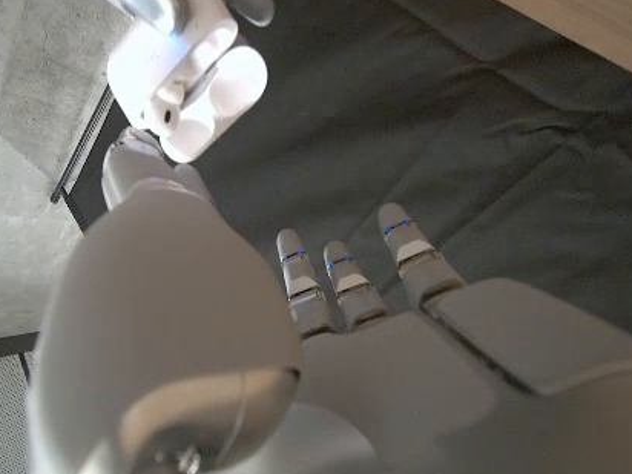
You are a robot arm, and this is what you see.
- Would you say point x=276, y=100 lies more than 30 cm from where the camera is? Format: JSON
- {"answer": true}
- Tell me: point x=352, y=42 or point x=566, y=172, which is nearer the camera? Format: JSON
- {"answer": "point x=566, y=172"}
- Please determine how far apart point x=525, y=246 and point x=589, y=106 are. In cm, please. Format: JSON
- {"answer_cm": 13.9}
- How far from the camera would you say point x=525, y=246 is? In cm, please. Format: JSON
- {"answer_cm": 43.6}
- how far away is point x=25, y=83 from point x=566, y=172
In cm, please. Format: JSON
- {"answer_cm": 100.0}
